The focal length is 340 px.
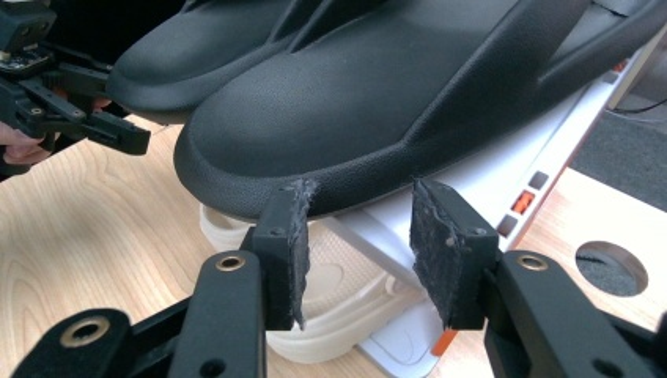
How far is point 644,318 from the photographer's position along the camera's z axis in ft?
0.830

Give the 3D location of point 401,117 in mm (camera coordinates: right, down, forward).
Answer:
(27, -28, 134)

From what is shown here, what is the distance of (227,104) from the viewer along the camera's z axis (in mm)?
153

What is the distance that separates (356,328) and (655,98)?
66.15 inches

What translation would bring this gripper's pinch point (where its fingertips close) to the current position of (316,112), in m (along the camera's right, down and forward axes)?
(-0.015, -0.038, 0.029)

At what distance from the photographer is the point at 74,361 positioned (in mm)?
48

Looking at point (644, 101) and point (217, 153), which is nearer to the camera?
point (217, 153)

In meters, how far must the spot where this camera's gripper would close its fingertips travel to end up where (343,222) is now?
0.017

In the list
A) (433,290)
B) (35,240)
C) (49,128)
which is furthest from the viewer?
(35,240)

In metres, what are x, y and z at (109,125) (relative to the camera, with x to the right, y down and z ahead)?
(-0.165, -0.047, 0.251)

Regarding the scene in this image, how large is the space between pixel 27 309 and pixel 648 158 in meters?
1.570

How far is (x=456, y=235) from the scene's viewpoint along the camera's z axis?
7.2cm

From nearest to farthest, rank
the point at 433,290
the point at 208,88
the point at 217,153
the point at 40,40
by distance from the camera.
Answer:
the point at 433,290, the point at 217,153, the point at 208,88, the point at 40,40

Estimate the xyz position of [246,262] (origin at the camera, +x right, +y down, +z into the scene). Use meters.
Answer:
(-0.017, 0.015, 0.068)

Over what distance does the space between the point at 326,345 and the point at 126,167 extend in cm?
34.1

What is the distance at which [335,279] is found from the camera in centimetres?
26.9

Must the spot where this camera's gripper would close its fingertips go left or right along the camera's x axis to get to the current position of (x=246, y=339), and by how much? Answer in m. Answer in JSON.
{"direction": "left", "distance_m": 0.022}

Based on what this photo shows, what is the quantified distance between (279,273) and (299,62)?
0.120 m

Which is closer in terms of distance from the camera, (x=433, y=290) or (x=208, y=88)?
(x=433, y=290)

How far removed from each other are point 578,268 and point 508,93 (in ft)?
0.752

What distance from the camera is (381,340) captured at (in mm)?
251

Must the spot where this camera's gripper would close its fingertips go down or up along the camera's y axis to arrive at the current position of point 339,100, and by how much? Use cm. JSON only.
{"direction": "up", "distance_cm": 4.4}

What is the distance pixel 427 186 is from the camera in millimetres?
92

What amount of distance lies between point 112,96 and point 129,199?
235 mm

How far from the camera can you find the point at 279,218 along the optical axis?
78 millimetres

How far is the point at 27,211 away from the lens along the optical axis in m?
0.388

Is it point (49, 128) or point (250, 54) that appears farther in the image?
point (49, 128)
